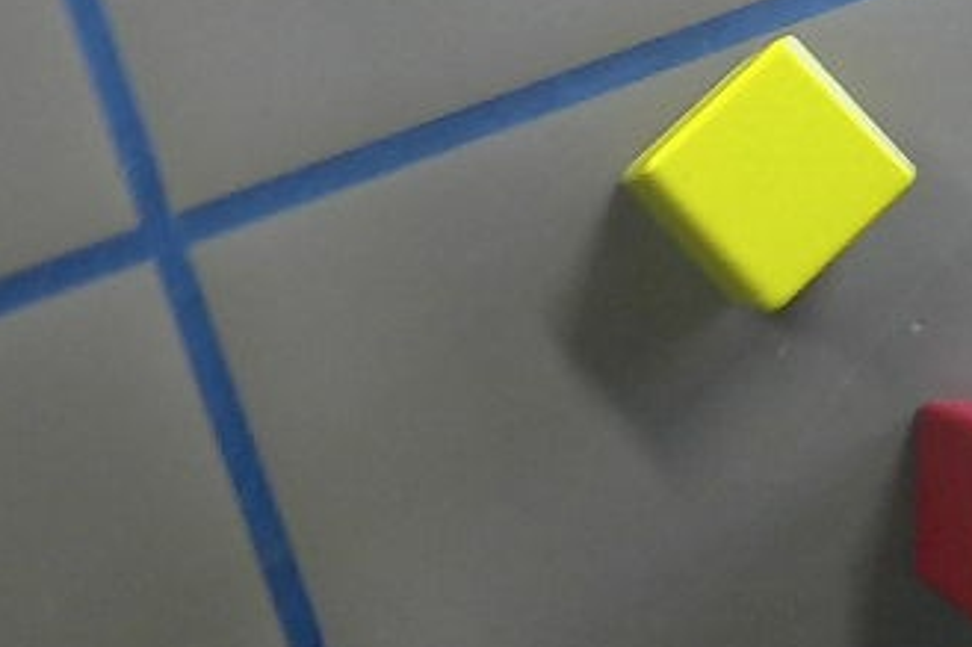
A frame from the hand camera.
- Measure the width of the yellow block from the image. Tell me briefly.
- Something like 5.6 cm.
